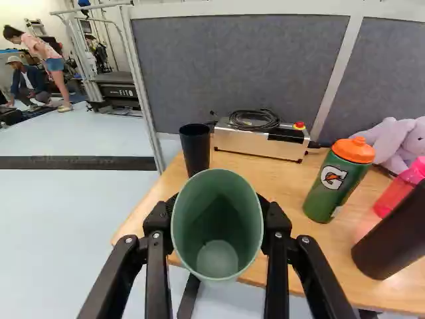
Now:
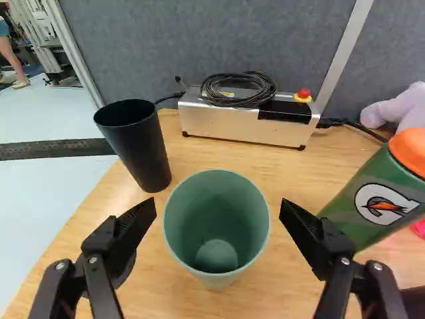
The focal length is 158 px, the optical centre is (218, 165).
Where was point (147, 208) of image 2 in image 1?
moved
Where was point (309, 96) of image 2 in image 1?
[303, 126]
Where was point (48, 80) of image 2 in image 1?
[90, 107]
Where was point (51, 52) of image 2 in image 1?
[97, 85]
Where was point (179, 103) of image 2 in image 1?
[215, 127]
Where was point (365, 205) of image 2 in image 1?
[325, 179]
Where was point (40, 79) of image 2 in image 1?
[83, 106]
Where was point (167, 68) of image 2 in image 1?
[204, 105]
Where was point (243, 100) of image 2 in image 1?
[257, 127]
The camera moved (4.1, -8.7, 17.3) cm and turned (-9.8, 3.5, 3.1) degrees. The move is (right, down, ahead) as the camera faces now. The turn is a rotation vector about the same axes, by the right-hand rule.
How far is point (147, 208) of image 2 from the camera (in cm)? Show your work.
Same point in image 1: it moved, so can't triangulate
Depth ~ 15.9 cm
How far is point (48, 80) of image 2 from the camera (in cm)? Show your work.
Same point in image 1: (90, 107)
Lens distortion: too large to triangulate
Depth ~ 260.4 cm
